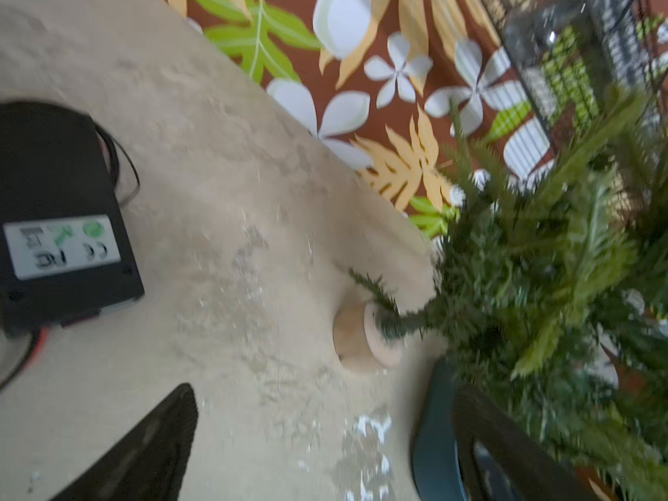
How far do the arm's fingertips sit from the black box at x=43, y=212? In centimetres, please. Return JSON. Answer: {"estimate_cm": 20.6}
